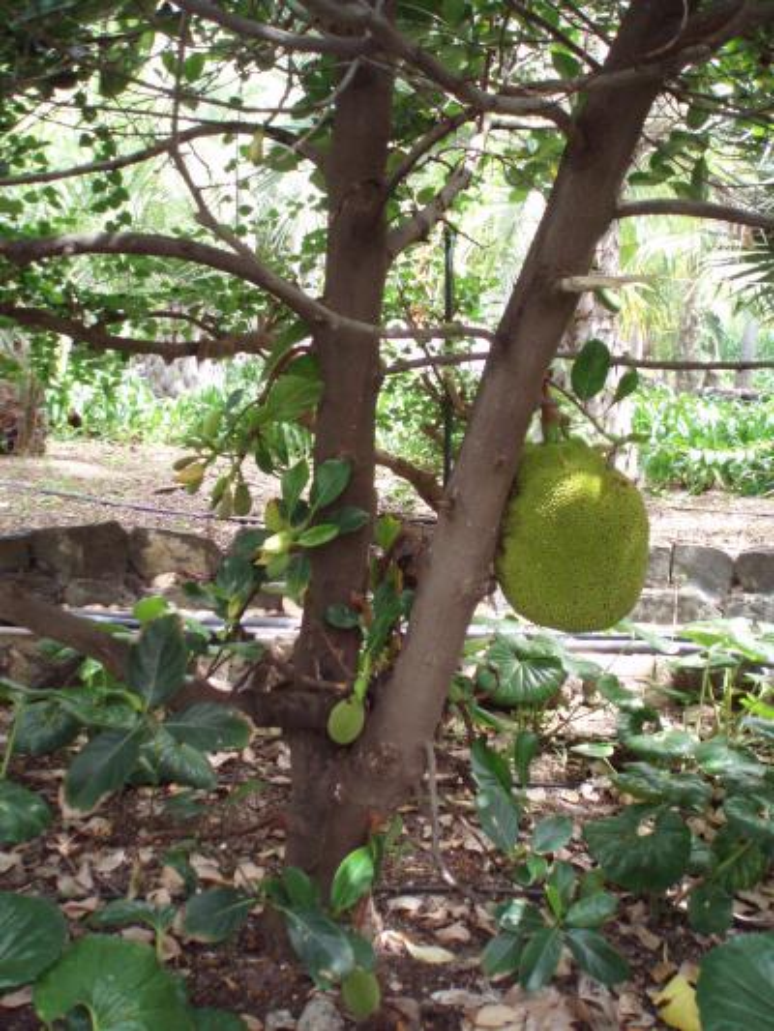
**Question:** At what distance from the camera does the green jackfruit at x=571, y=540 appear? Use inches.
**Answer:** The depth is 119.0 in.

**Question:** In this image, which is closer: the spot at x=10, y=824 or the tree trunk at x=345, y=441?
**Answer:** That would be the spot at x=10, y=824.

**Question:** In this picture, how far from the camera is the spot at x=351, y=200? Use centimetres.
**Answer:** Its depth is about 324.5 cm.

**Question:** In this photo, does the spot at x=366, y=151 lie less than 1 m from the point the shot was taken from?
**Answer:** no

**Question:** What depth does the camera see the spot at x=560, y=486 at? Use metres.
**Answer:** 3.046 m from the camera.

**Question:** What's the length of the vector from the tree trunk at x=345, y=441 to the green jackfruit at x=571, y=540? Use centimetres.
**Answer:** I get 51.5 cm.

